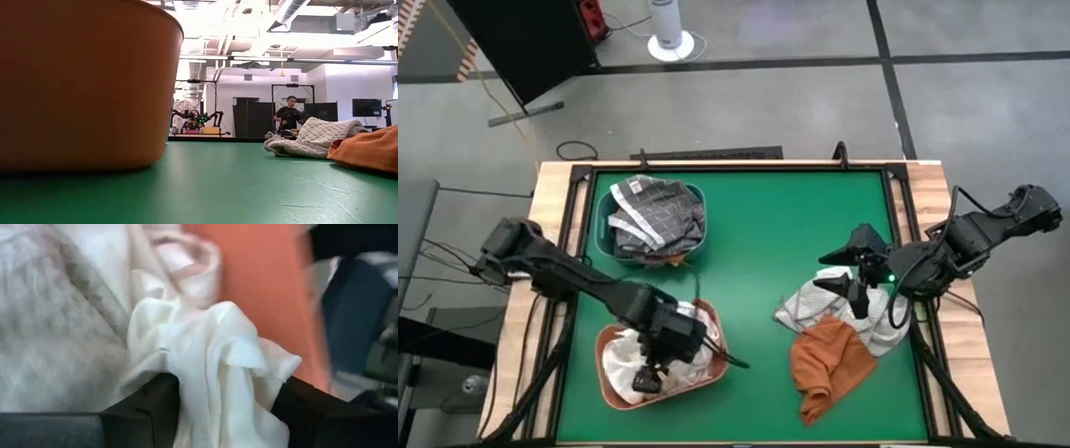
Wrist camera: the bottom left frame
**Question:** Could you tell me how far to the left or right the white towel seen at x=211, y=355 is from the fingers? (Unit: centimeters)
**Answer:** left by 0.6 centimeters

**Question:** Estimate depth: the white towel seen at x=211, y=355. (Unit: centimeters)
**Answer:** 8.3 centimeters

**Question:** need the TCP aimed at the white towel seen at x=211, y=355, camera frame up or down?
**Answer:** up

